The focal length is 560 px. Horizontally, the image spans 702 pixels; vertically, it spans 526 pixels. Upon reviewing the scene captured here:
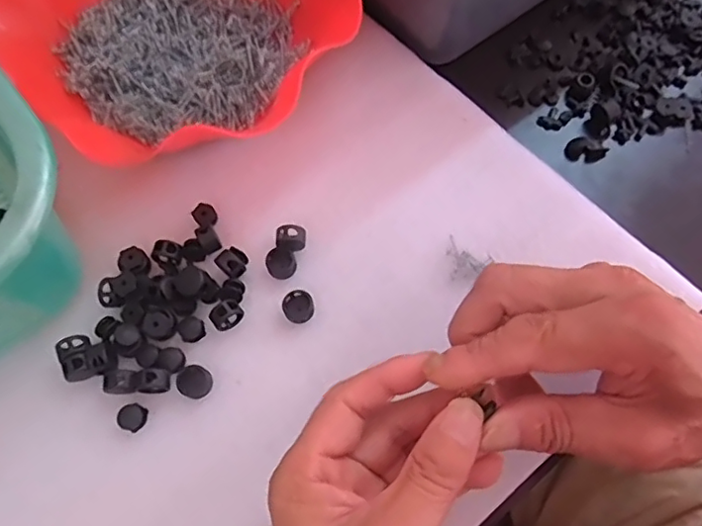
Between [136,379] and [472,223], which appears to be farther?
[472,223]

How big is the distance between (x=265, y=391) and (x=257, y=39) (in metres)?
0.230

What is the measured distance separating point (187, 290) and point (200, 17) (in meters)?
0.203

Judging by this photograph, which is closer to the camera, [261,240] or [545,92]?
[261,240]

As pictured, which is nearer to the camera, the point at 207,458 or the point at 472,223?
the point at 207,458

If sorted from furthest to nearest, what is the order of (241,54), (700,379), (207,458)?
(241,54) > (207,458) > (700,379)

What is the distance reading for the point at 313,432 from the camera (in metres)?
0.228

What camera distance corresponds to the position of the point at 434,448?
8.32 inches

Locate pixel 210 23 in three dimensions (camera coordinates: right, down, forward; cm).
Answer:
(-9.7, -16.5, 38.6)

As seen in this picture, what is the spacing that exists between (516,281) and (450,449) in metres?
0.070

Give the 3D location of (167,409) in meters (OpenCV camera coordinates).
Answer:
(-0.097, 0.078, 0.299)

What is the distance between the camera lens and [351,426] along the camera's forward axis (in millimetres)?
231

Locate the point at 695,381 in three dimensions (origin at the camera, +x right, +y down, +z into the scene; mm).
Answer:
(123, 42, 201)

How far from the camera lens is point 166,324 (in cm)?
30.6

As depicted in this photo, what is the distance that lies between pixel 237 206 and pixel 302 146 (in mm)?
55

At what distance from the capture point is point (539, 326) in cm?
20.9

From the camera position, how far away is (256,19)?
38.3 centimetres

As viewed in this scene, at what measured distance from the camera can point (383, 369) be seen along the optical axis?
23.6 cm

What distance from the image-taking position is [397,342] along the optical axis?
30.6 cm

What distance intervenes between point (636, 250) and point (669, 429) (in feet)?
0.431

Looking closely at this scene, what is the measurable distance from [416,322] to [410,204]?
7.3 cm

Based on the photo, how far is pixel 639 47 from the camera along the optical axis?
0.377 m

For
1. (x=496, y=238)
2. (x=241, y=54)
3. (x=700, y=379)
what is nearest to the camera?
(x=700, y=379)
